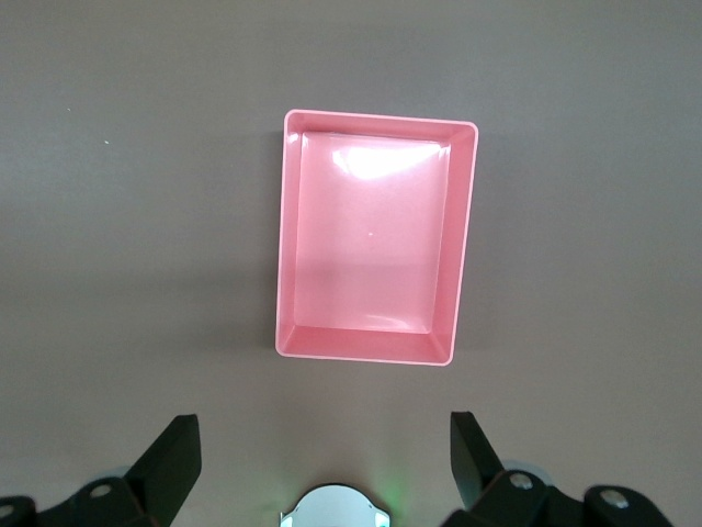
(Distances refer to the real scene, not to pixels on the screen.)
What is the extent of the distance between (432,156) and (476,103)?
9.6 cm

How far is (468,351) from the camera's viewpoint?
0.68 m

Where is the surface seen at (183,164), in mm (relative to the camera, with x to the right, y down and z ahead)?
(-251, -150, 626)

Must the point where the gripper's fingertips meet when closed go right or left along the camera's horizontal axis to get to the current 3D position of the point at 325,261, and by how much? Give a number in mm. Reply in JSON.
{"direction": "left", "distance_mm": 33}

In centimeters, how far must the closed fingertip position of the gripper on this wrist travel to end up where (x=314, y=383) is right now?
54.9

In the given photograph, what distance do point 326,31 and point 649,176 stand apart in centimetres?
52.0

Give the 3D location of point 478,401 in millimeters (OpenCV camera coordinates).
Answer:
(207, 225, 701)

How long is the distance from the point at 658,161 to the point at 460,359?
0.42 metres

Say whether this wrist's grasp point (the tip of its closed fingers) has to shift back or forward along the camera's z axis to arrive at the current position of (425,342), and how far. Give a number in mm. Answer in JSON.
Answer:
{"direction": "forward", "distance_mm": 479}

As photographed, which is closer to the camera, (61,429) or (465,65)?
(465,65)

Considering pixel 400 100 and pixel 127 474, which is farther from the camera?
pixel 400 100

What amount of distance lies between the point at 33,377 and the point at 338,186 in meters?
0.59

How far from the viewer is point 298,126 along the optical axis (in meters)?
0.57

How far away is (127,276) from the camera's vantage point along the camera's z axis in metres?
0.66

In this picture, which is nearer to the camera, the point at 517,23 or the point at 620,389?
the point at 517,23

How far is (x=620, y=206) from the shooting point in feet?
2.09

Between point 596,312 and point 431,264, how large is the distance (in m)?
0.28

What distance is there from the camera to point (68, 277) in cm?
66.0

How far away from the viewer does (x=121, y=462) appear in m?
0.72

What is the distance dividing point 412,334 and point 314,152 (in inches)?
12.46

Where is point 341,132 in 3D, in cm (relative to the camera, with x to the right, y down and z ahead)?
(-1.7, -19.0, 60.7)

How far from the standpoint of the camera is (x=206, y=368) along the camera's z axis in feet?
2.26

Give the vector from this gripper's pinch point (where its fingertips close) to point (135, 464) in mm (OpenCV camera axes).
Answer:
(-49, -5, -49)

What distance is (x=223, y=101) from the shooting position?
0.61m

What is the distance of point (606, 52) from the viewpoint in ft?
1.95

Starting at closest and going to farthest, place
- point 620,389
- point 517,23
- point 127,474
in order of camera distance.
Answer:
point 127,474 → point 517,23 → point 620,389

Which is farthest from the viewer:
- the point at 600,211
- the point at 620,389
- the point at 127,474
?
the point at 620,389
